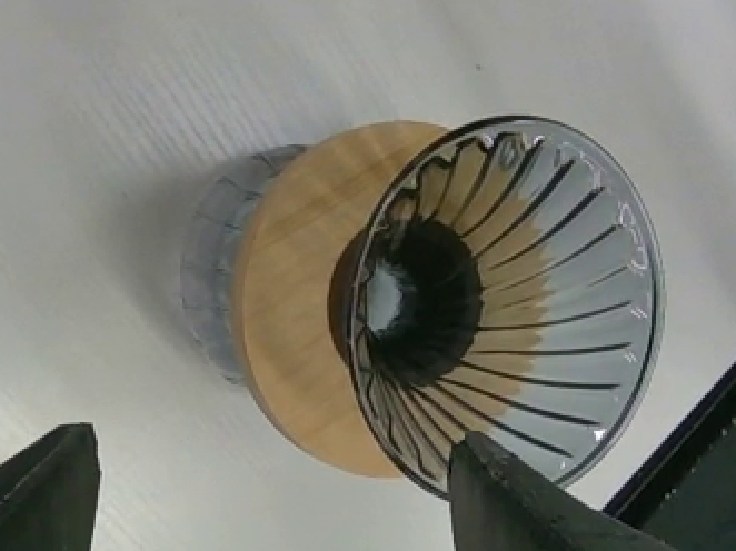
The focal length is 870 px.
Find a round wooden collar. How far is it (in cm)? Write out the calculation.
Location: (319, 207)
Endpoints: (306, 450), (347, 132)
Size in the image = √((347 - 306)² + (450 - 132)²) = 321 px
Real size ≈ 10.2 cm
Depth = focal length × real size / size in the image = 870 × 10.2 / 321 = 27.6 cm
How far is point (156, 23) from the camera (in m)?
0.35
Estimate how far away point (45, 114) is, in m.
0.34
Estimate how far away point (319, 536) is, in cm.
41.0
